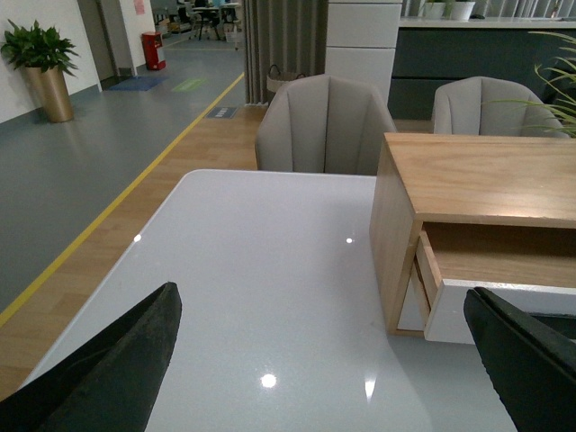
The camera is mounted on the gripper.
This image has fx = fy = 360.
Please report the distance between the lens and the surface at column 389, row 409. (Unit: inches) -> 16.7 in
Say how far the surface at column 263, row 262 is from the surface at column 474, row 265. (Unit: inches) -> 14.1 in
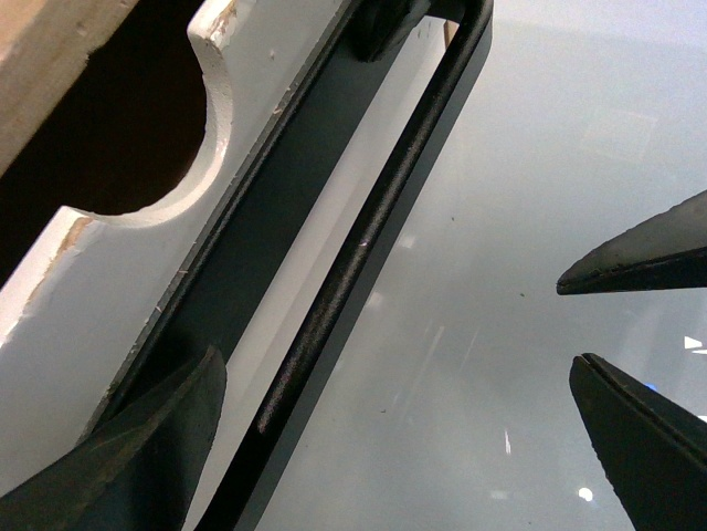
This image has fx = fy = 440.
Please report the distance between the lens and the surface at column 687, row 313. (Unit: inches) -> 8.8 in
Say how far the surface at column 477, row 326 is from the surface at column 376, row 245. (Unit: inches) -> 6.8 in
